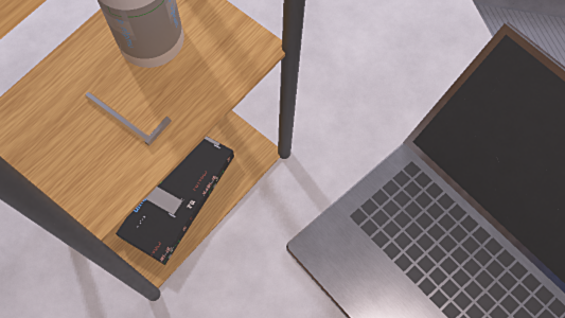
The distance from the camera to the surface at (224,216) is 71.2 centimetres.
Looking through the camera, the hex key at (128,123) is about 47.6 centimetres away.
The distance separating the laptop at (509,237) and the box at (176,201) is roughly 40.7 centimetres.
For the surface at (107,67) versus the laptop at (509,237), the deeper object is the laptop at (509,237).
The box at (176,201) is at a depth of 69.1 centimetres.
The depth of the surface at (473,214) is 71.3 centimetres.
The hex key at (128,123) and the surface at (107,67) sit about 6.5 centimetres from each other.
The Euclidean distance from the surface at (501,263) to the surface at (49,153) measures 52.7 centimetres.
